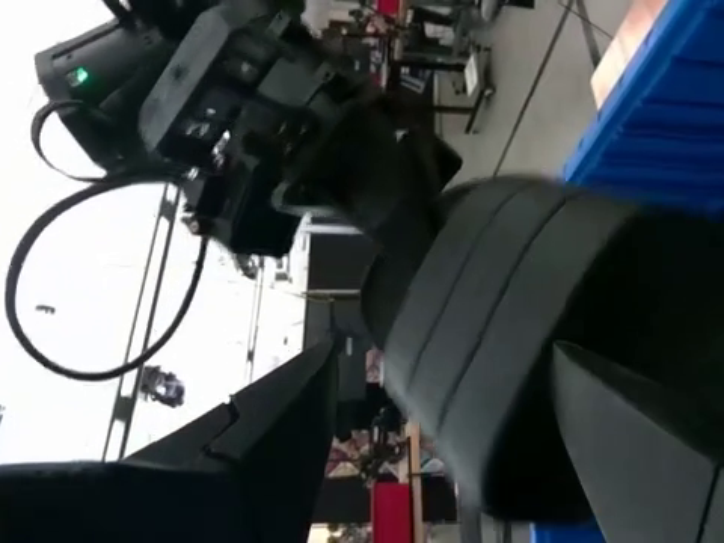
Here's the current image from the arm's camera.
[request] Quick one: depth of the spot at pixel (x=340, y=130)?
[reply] 20.1 centimetres.
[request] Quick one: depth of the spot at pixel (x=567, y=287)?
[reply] 12.6 centimetres.
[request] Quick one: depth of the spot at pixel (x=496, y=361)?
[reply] 13.8 centimetres.
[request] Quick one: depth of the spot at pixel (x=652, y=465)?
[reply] 6.6 centimetres.
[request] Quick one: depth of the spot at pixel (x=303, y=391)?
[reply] 8.0 centimetres.
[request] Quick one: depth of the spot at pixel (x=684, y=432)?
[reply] 6.2 centimetres.
